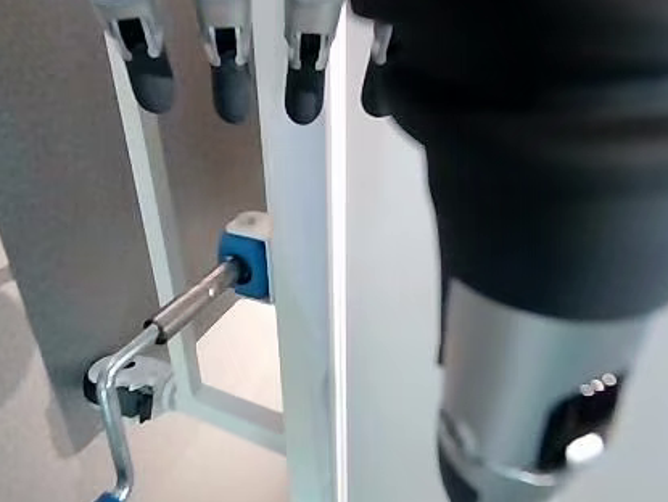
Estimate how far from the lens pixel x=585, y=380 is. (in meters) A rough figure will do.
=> That's 0.07m.
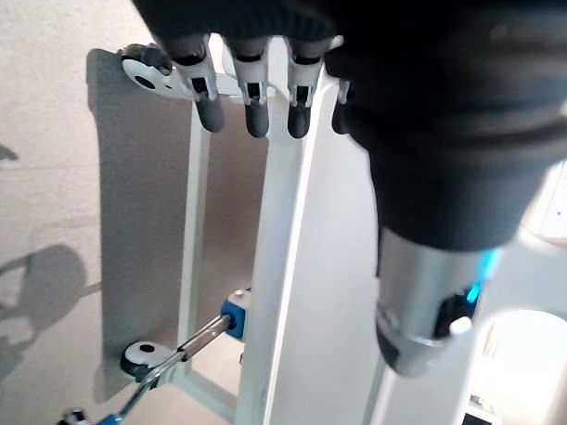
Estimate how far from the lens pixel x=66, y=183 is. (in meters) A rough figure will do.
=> That's 0.54m.
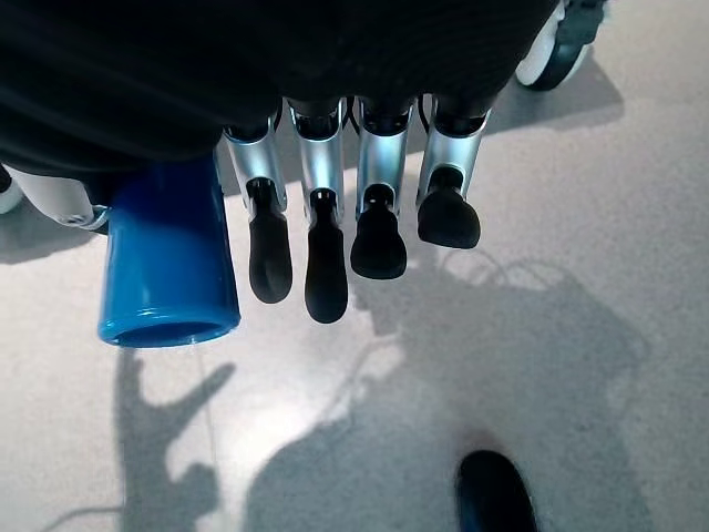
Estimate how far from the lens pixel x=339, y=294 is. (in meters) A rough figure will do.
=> That's 0.12m.
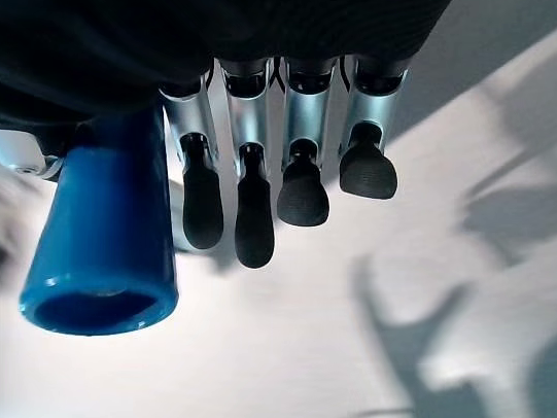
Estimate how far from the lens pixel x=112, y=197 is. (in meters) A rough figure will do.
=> That's 0.07m.
